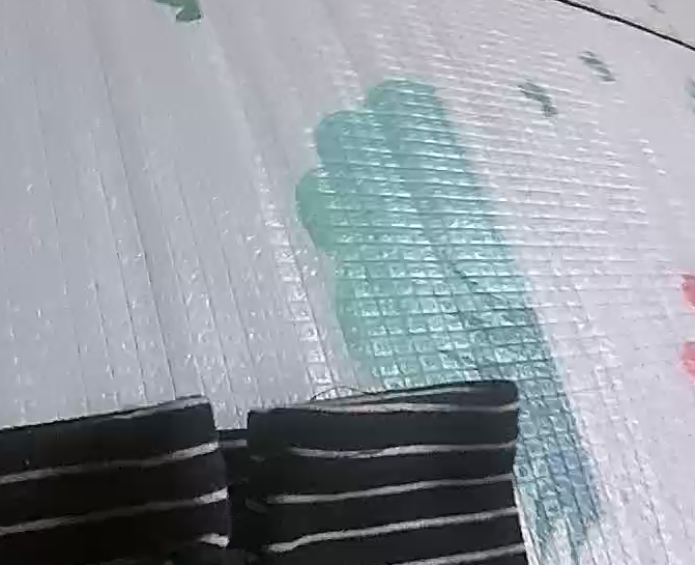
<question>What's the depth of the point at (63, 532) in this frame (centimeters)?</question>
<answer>About 14.8 centimeters from the camera.</answer>
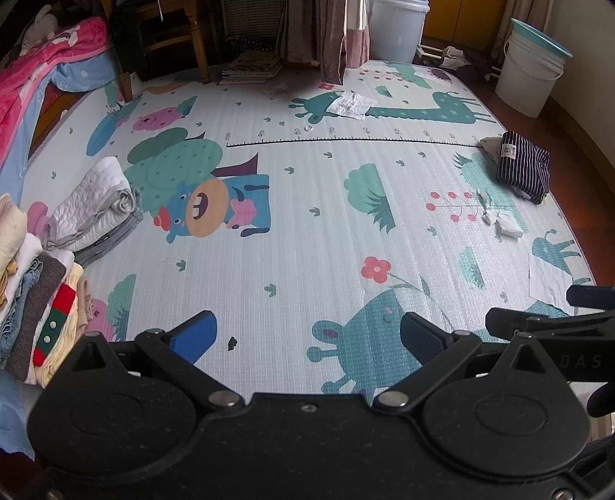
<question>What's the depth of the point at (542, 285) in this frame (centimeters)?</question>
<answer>About 50.5 centimeters from the camera.</answer>
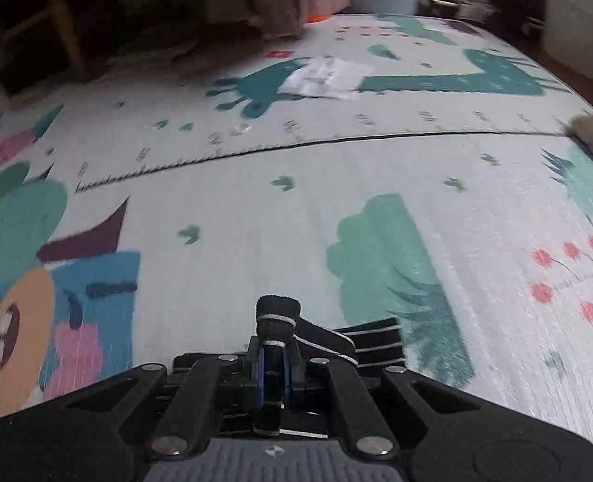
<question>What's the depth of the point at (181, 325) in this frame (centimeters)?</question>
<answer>About 26.6 centimeters from the camera.</answer>
